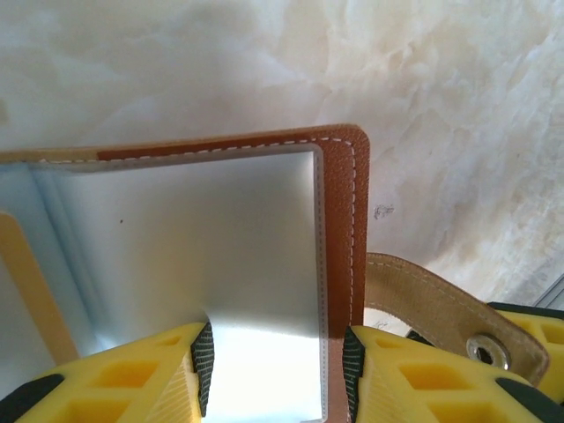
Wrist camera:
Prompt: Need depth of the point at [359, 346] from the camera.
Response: around 7.9 centimeters

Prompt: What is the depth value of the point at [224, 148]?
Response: around 7.3 centimeters

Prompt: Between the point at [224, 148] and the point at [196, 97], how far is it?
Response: around 3.4 centimeters

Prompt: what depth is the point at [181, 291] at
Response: around 8.6 centimeters

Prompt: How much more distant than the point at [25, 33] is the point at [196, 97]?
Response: around 2.6 centimeters

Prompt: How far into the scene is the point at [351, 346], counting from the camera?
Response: around 8.6 centimeters

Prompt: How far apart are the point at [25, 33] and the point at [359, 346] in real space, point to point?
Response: around 10.0 centimeters

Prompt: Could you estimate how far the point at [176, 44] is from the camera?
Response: around 9.2 centimeters

